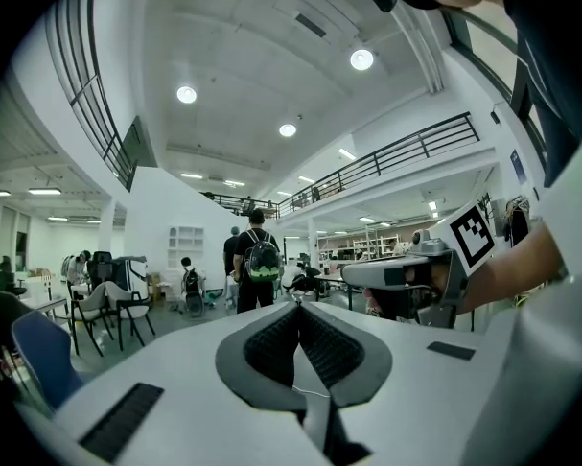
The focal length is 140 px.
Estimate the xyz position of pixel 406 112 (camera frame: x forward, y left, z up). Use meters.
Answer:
(3.207, -3.887, 4.139)

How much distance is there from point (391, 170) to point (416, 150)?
1.020 meters

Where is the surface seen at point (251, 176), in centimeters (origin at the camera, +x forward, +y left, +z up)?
(986.8, 284.5, 402.5)

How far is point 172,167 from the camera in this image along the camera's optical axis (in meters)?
7.011

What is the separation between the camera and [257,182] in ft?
35.166

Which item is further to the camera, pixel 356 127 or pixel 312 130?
pixel 312 130

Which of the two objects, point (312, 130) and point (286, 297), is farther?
point (312, 130)

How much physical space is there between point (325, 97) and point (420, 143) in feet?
12.696

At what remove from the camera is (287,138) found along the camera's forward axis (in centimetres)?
655.1

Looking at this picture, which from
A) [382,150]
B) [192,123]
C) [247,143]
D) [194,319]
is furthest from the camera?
[247,143]

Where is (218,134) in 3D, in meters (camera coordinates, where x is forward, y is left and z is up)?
(5.800, 3.555, 4.715)

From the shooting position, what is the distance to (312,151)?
7.226 m

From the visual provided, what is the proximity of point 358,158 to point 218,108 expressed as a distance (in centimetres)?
593.2

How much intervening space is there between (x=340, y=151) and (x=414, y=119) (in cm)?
444.6

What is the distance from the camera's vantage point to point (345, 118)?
4916 mm

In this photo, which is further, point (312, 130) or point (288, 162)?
point (288, 162)

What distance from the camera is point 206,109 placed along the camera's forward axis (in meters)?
4.269

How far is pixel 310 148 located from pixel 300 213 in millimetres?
3648

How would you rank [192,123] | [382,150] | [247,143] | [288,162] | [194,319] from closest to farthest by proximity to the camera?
1. [194,319]
2. [382,150]
3. [192,123]
4. [247,143]
5. [288,162]

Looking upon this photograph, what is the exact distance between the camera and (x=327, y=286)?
4.183 meters

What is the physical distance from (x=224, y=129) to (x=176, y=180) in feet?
11.280

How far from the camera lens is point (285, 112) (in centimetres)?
507.2

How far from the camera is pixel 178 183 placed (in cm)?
420.7
